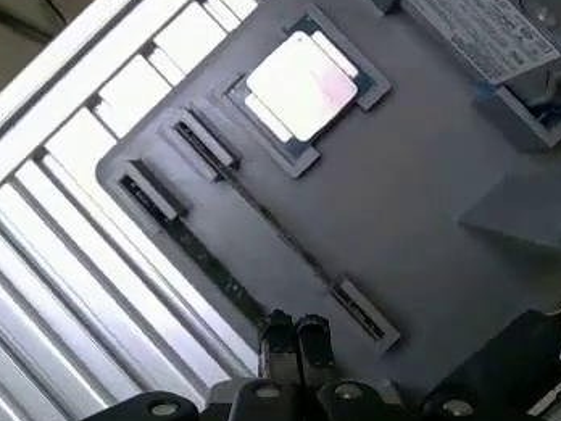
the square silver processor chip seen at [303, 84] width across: 2 in
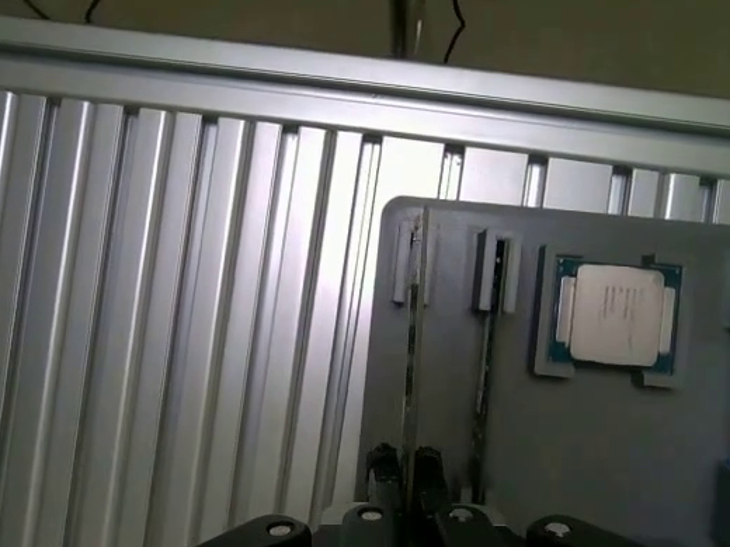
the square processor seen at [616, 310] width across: 2 in
